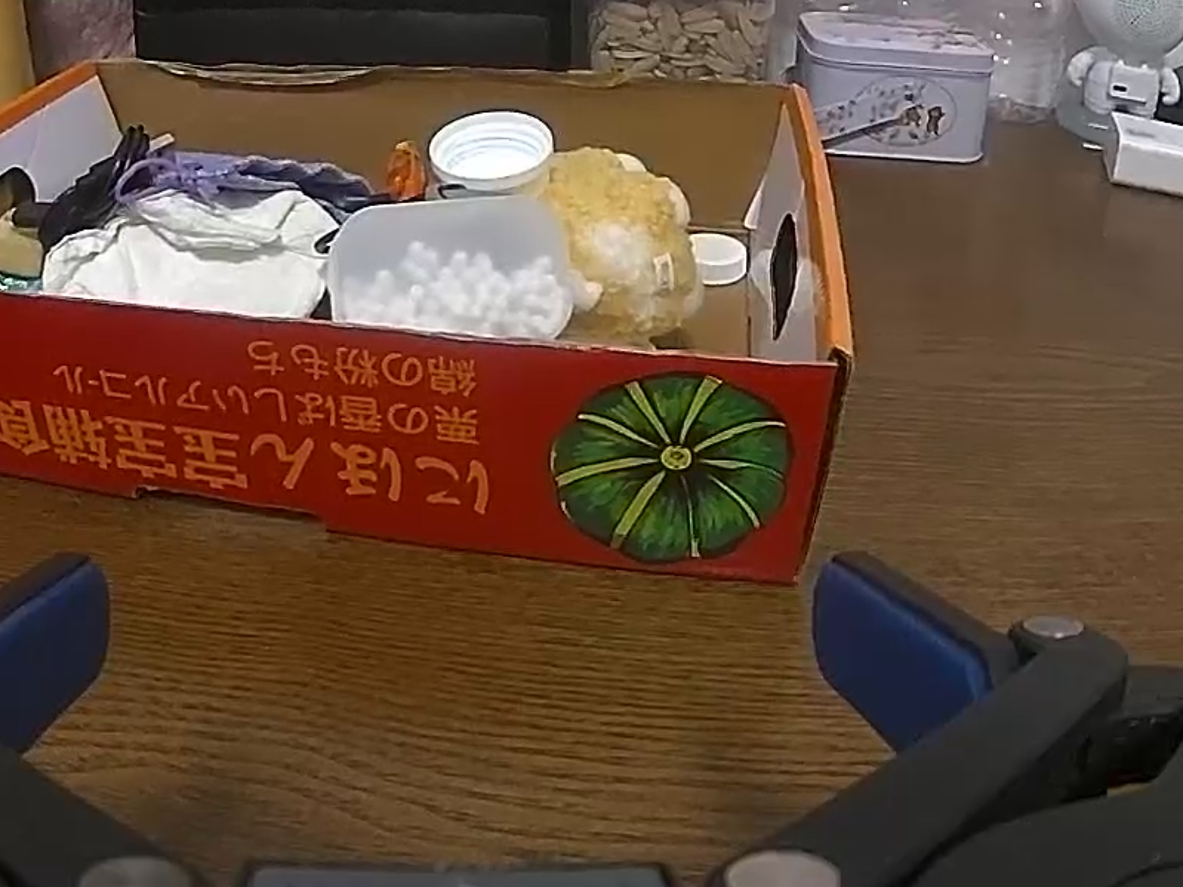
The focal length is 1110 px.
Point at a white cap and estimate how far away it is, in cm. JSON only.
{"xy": [492, 150], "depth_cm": 36.9}
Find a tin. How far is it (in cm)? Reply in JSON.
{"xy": [896, 86], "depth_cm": 55.3}
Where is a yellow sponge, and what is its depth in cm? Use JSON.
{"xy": [624, 227], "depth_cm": 34.0}
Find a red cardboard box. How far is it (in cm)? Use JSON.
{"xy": [203, 415], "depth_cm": 29.4}
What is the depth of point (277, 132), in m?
0.506
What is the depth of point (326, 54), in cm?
63.4
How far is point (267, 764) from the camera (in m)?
0.235
